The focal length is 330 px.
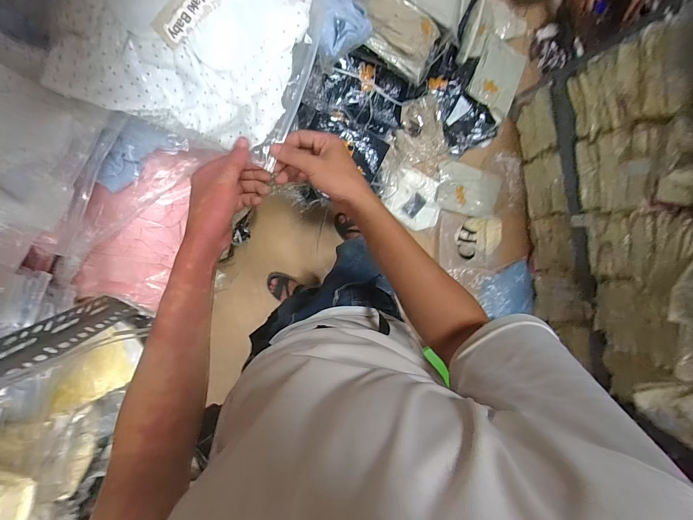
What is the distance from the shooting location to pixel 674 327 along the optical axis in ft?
2.747

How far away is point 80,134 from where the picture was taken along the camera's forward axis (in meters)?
0.433

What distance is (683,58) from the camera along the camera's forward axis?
2.385ft

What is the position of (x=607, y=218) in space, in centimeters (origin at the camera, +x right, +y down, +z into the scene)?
(82.7, -13.1, 103.4)

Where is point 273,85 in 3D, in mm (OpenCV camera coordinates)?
(-97, -232, 435)

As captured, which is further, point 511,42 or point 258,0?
point 511,42

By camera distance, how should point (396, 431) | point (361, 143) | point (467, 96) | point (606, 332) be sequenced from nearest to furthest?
point (396, 431) → point (361, 143) → point (606, 332) → point (467, 96)

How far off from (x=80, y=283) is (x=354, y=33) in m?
0.615

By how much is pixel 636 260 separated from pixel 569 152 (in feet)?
1.333

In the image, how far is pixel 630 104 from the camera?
876 mm

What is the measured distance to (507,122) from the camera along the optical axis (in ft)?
4.271

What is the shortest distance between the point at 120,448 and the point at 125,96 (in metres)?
0.428

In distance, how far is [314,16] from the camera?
1.437 feet

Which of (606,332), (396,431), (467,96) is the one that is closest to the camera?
(396,431)

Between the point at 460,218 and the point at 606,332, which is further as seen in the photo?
the point at 460,218

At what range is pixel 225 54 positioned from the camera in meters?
0.425

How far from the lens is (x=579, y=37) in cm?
126.0

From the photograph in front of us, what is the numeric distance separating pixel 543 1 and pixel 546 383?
1.654 m

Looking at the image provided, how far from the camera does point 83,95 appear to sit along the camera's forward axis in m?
0.428

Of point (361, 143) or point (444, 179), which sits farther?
point (444, 179)

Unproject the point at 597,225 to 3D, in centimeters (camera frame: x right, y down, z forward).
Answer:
(82.3, -11.2, 107.1)

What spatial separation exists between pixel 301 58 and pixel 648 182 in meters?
0.954

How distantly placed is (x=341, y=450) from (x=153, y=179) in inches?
19.44
